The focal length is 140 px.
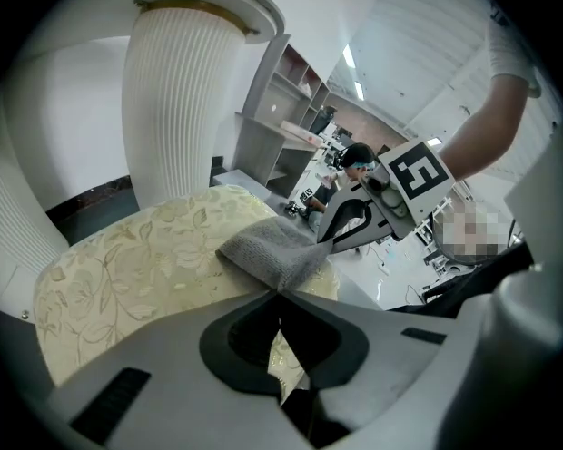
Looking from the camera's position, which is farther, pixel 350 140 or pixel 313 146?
pixel 350 140

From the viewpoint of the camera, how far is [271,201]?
1.50m

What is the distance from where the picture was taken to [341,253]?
143.1 centimetres

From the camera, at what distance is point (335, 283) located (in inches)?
6.35

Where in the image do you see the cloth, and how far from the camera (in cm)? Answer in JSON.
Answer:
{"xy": [272, 249], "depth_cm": 14.0}

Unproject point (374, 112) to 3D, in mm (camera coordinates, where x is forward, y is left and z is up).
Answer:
(3753, -3549, 4246)

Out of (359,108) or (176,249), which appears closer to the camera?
(176,249)

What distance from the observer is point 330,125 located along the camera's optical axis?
279.4cm

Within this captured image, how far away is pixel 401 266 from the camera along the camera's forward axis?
6.209ft

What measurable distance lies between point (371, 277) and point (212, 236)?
1.79 metres

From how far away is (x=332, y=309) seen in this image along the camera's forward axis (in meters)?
0.07

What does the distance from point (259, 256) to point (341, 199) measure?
5.71 inches

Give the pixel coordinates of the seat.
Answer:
[135,265]

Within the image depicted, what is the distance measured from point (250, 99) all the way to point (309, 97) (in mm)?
632

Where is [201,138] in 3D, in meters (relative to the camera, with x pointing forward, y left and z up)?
(0.303, 0.217, 0.236)

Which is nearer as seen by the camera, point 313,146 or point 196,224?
point 196,224

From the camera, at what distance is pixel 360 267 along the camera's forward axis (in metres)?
1.42

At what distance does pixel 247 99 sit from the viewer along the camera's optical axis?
0.73 metres

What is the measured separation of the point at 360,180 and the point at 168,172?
44.5cm
